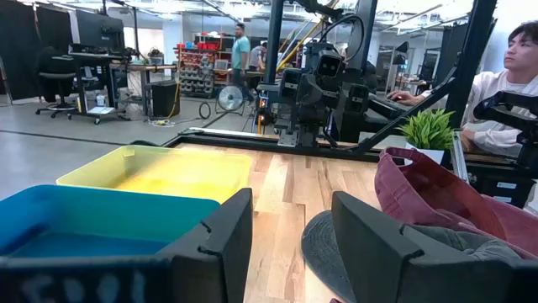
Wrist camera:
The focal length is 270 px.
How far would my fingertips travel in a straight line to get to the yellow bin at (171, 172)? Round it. 44 cm.
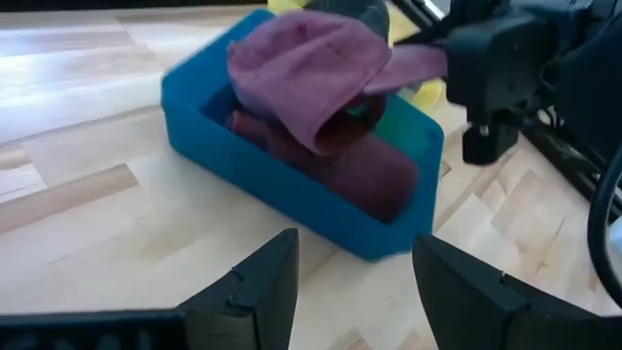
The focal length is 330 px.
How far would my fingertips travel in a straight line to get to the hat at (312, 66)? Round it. 15 cm.
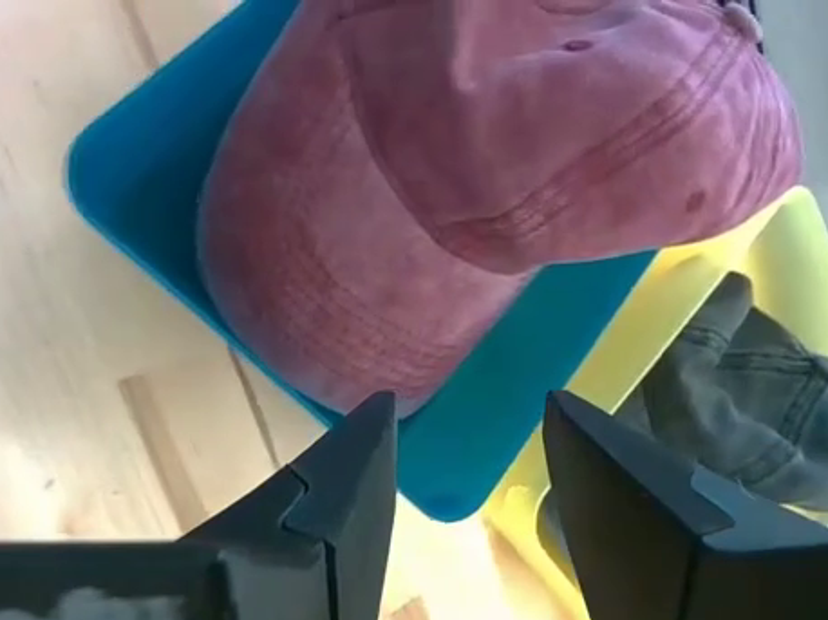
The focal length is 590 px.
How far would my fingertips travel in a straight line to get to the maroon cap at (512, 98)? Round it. 10 cm.
